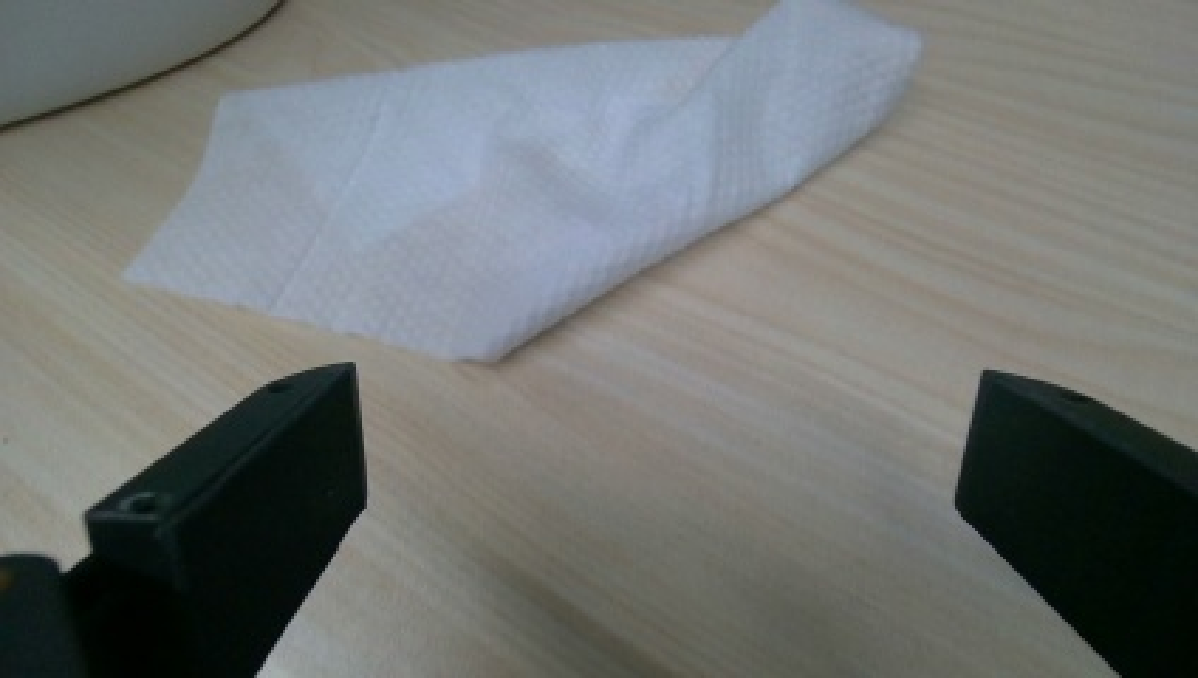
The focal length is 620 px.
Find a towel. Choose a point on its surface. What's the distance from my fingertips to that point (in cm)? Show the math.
Where the fingertips would meet: pixel (646, 374), depth ~ 11.2 cm
Towel: pixel (538, 182), depth ~ 17.3 cm
Ahead = object depth - fingertip depth = 17.3 - 11.2 = 6.1 cm
Right of the fingertips ~ -2.6 cm
Down from the fingertips ~ -5.0 cm
Total distance = sqrt(ahead**2 + right**2 + down**2) = sqrt(6.1**2 + (-2.6)**2 + (-5.0)**2) = 8.3 cm
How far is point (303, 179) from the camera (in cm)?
17.8
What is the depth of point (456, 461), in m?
0.138
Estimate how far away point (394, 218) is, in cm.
17.0
